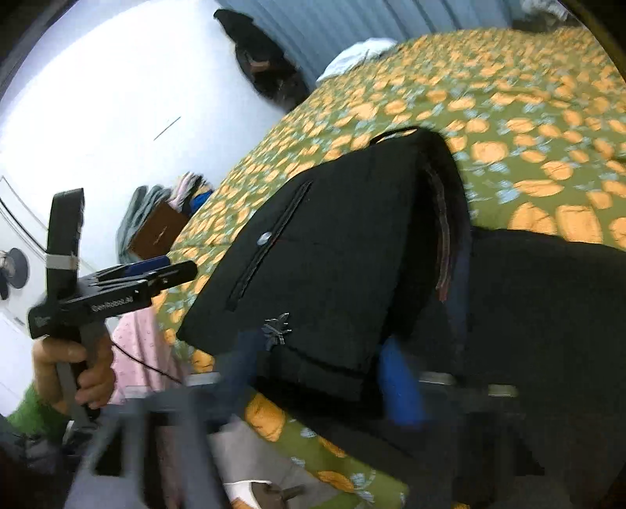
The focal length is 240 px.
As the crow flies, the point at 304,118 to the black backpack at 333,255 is 28 inches.
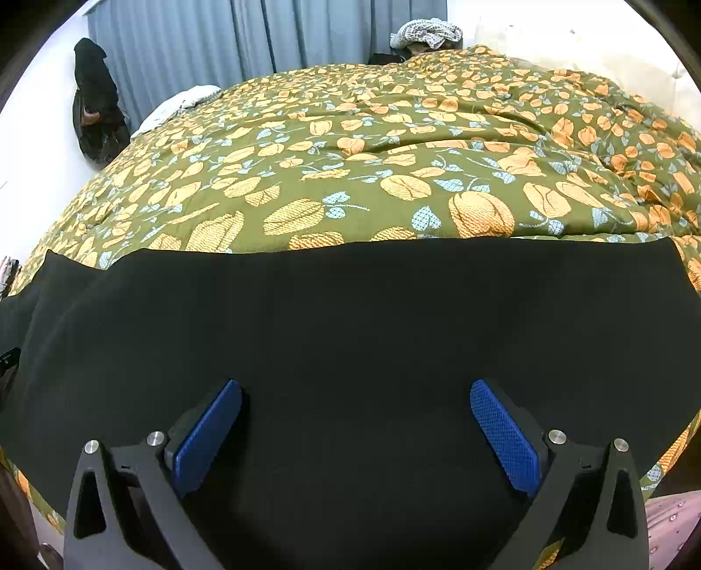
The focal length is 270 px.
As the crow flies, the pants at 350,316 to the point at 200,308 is 3 inches.
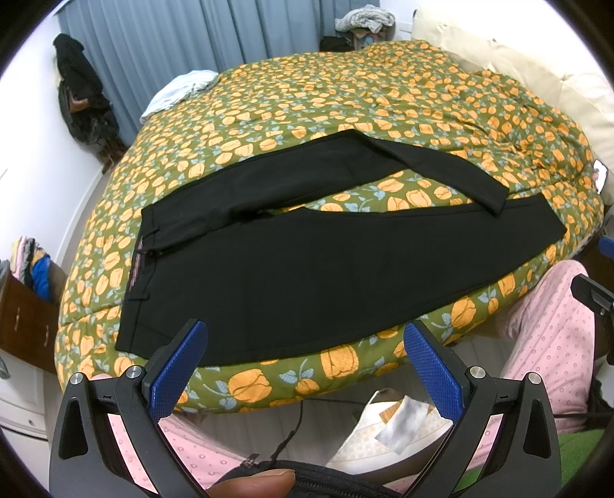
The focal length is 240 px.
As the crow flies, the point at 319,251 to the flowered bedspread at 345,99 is 27 inches.
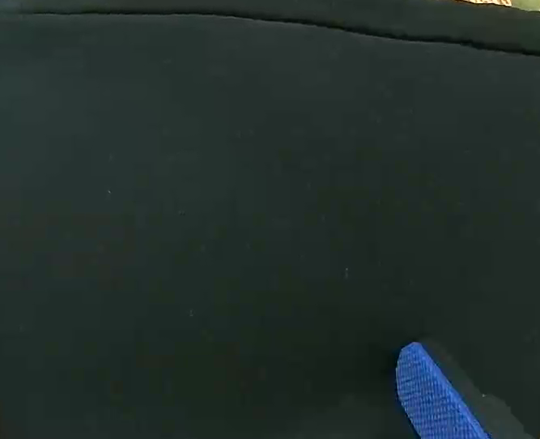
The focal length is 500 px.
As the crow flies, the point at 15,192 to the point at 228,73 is 3 inches.
